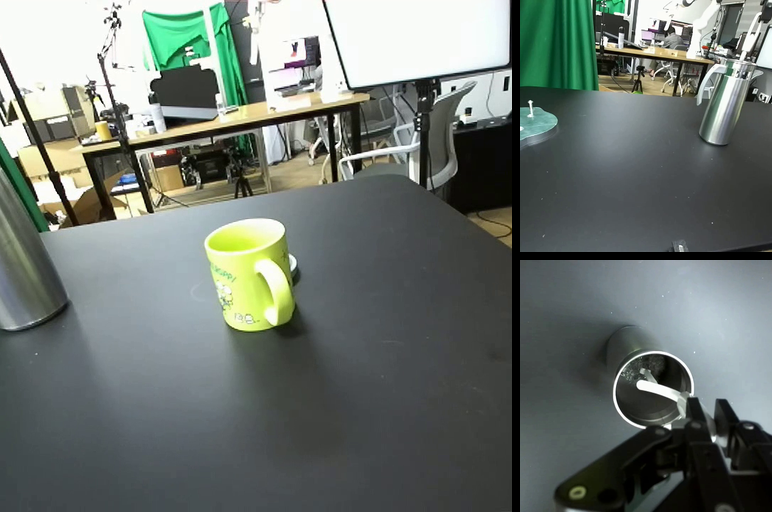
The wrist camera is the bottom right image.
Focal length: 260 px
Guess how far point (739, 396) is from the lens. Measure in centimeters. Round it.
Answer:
Approximately 55 cm.
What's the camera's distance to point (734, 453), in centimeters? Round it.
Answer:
Approximately 13 cm.
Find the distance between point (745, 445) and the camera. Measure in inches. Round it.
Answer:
Approximately 4 in.
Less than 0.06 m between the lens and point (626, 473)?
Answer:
Nope.
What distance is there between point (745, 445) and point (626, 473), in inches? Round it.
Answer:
Approximately 2 in.
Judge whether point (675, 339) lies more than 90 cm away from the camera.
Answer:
Nope.
